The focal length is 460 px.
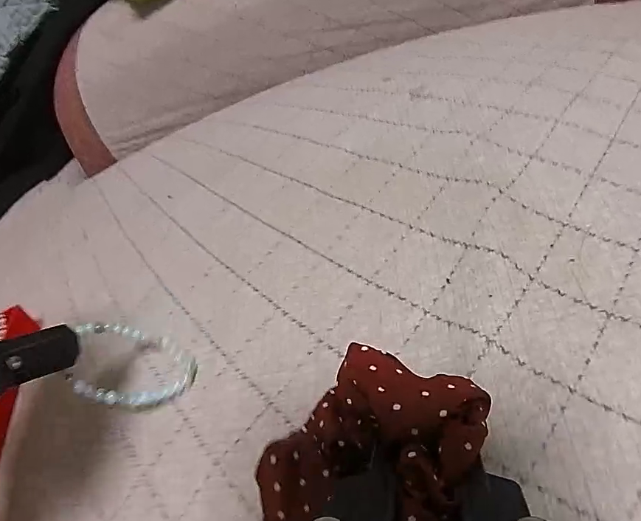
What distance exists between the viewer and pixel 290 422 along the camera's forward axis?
0.541ft

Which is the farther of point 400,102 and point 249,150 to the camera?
point 249,150

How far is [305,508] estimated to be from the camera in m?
0.113

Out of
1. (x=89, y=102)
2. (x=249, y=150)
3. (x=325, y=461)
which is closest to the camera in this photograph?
(x=325, y=461)

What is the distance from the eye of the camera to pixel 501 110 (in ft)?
0.815

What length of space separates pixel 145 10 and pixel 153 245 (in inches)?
13.96

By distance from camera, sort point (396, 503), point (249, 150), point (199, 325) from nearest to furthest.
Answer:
point (396, 503) < point (199, 325) < point (249, 150)

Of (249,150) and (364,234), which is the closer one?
(364,234)

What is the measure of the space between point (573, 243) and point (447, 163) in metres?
0.089

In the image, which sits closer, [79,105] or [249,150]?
[249,150]

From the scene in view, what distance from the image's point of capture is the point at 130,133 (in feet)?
1.796

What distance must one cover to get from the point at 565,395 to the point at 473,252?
76 millimetres

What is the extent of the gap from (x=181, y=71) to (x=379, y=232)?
1.327 feet

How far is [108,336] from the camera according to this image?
26.4 centimetres

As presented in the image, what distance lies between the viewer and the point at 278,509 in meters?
0.116

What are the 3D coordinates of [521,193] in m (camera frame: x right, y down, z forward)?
(0.091, -0.033, 0.193)

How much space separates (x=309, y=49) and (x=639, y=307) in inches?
17.07

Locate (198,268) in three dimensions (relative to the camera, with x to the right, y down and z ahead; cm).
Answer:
(-7.3, 0.4, 26.4)

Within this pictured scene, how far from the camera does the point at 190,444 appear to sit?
179 millimetres

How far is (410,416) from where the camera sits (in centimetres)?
10.6

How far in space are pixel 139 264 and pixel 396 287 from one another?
198 mm

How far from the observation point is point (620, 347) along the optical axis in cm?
12.4

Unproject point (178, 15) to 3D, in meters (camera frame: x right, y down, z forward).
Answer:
(-0.180, -0.288, 0.462)
